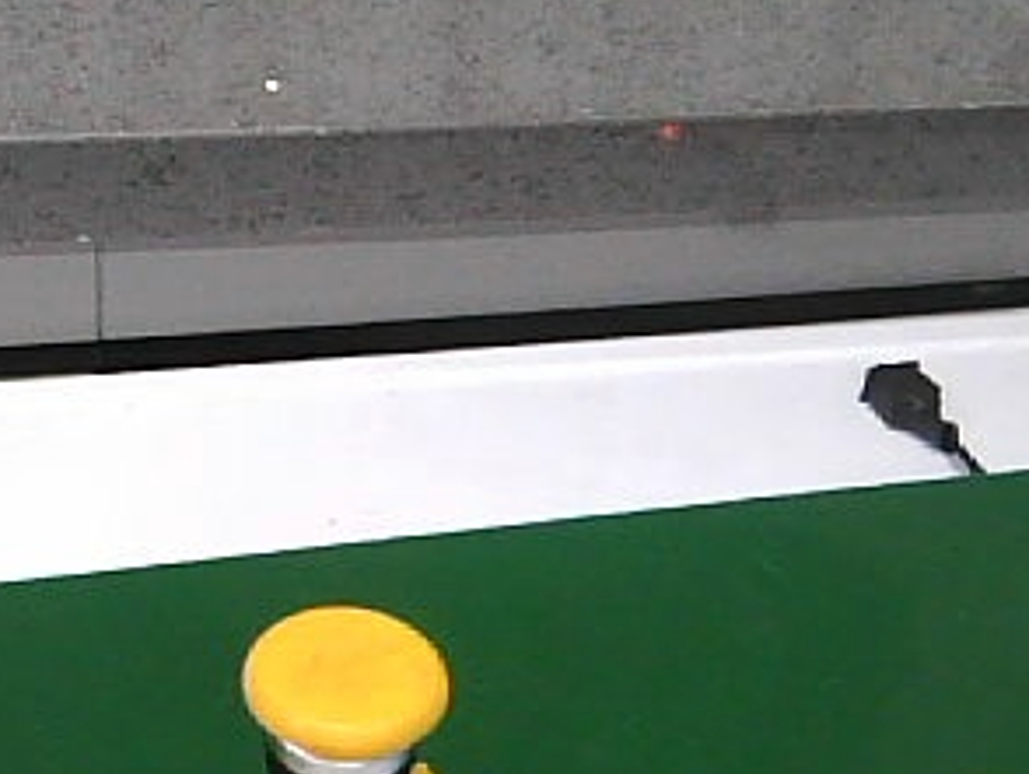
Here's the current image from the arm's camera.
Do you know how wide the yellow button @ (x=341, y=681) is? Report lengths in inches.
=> 1.4 in.
